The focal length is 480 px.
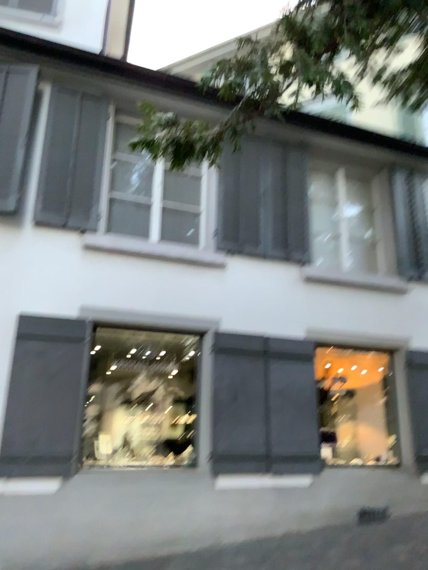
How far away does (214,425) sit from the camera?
4766 millimetres

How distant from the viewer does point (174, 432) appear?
15.5 ft

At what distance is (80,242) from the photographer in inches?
191

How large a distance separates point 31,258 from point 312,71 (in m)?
4.37

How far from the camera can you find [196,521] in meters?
4.48

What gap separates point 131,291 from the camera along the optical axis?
4.89 m

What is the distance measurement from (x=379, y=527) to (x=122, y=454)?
95.3 inches

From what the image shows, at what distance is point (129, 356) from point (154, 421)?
0.68m

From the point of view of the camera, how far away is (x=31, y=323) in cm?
445

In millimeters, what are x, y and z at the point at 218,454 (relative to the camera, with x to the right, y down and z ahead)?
(53, 1751, 4750)

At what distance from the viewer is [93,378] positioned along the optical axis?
4.55m

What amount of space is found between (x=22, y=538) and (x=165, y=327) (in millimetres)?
2224

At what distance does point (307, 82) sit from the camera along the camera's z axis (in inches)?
28.3

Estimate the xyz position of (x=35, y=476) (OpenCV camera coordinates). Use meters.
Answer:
(-1.54, 1.71, 4.12)

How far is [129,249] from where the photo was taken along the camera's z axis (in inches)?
194

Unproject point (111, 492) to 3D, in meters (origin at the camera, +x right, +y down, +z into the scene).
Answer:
(-0.94, 1.96, 4.38)
